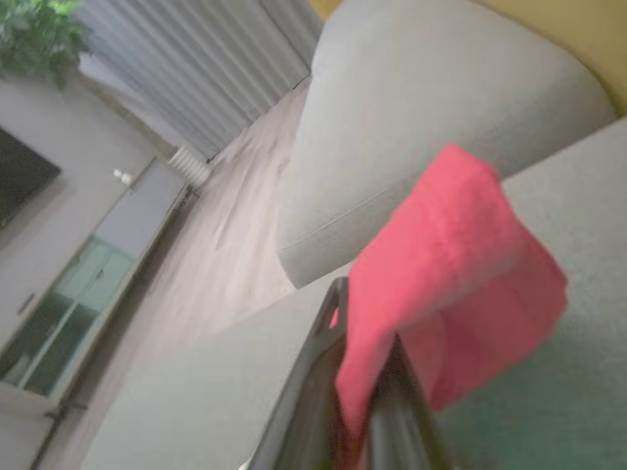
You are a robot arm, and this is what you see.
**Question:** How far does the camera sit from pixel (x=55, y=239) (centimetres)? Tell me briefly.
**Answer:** Its depth is about 236 cm.

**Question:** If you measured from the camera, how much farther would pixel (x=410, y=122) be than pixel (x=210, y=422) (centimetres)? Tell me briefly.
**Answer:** It's 16 cm farther away.

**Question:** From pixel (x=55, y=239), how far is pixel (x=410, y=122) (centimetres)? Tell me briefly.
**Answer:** Just about 268 cm.

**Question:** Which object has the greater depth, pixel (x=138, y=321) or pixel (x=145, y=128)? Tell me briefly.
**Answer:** I'd go with pixel (x=145, y=128).

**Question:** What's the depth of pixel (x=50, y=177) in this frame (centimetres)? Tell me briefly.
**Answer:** Around 246 cm.

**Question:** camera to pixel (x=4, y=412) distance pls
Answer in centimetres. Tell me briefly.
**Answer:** 170 cm from the camera.

